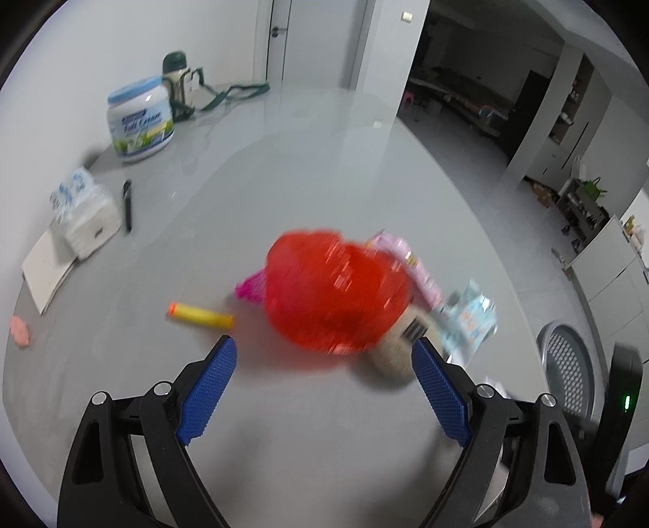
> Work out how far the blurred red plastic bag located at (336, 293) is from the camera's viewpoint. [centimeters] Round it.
15 centimeters
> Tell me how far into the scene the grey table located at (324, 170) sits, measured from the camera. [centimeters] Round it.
39 centimeters
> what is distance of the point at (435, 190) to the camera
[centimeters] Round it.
42 centimeters
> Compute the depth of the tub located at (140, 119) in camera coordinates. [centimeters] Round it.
30 centimeters
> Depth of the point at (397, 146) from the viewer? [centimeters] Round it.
50 centimeters
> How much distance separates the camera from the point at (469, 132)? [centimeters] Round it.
321 centimeters
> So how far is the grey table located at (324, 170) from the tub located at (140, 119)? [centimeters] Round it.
37 centimeters
